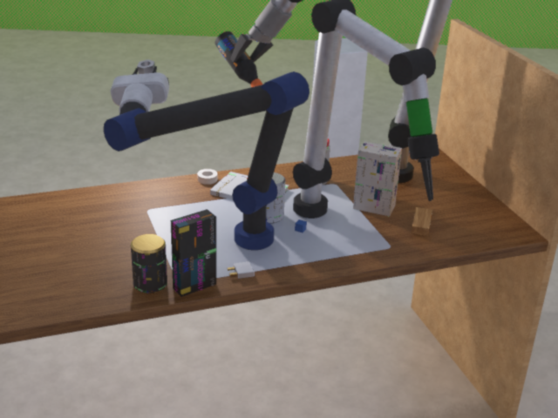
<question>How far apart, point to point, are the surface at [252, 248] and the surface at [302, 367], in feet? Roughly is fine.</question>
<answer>approx. 2 ft</answer>
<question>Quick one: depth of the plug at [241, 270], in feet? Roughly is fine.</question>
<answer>approx. 6 ft</answer>
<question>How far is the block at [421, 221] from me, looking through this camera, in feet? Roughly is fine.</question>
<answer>approx. 7 ft</answer>
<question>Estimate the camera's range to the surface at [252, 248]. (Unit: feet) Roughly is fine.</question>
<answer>approx. 6 ft</answer>
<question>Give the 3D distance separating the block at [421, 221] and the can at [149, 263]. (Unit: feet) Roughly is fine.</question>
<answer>approx. 2 ft</answer>
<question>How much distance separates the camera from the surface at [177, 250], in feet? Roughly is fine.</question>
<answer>approx. 5 ft</answer>
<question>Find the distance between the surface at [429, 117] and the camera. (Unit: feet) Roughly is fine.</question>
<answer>approx. 6 ft</answer>
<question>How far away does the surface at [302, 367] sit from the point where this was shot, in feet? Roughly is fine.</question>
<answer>approx. 8 ft</answer>
